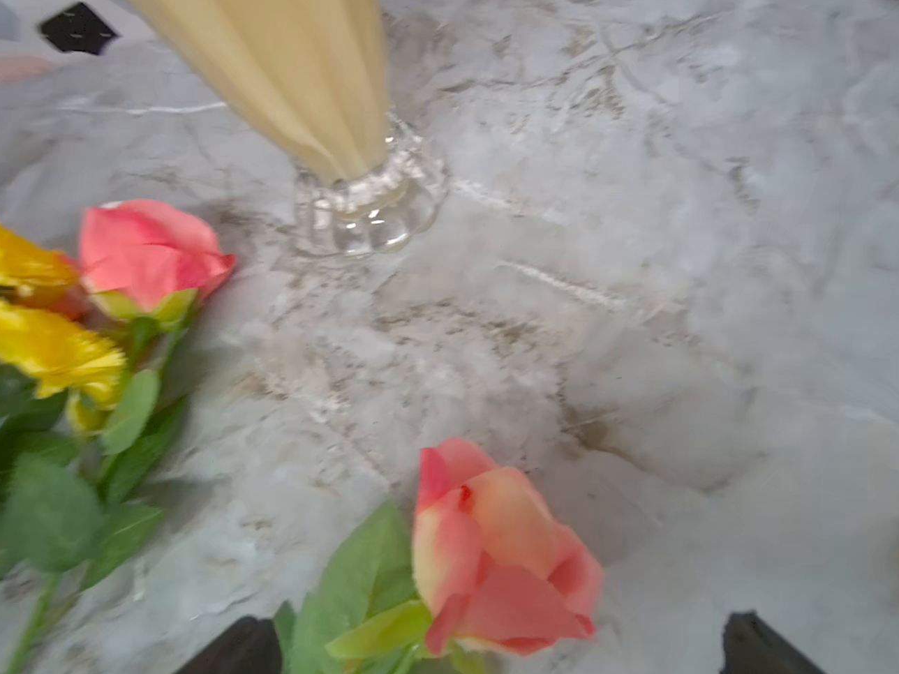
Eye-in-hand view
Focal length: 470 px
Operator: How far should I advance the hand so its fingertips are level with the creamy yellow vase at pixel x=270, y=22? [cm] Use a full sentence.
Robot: Along the gripper's pointing direction, the creamy yellow vase at pixel x=270, y=22 lies ahead of the fingertips by 13.0 centimetres.
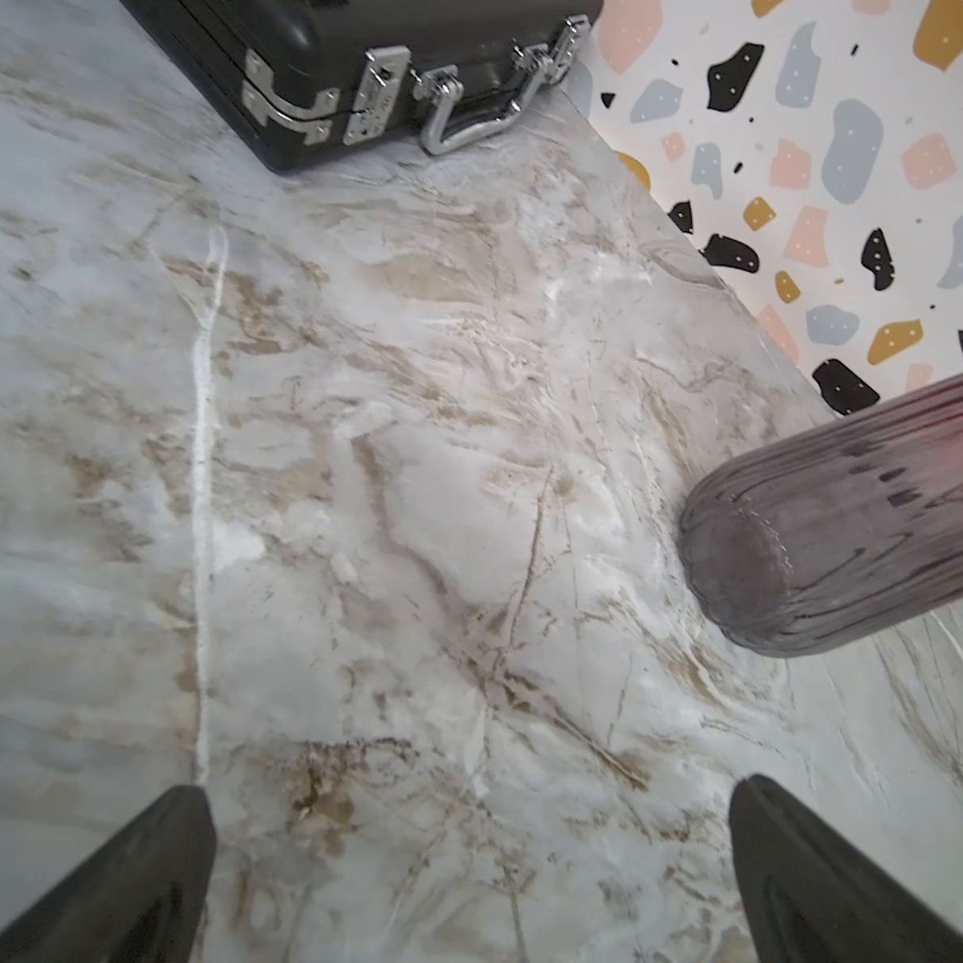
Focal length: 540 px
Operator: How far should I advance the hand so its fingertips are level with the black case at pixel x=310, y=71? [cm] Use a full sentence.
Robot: Along the gripper's pointing direction, the black case at pixel x=310, y=71 lies ahead of the fingertips by 20.6 centimetres.
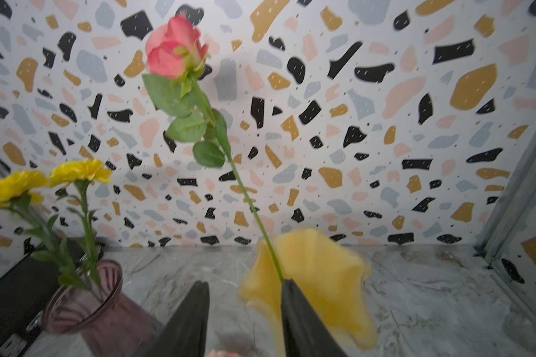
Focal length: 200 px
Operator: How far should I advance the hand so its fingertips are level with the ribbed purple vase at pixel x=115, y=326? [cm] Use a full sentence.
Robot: Along the gripper's pointing direction, the ribbed purple vase at pixel x=115, y=326 lies ahead of the fingertips by 10.8 centimetres.
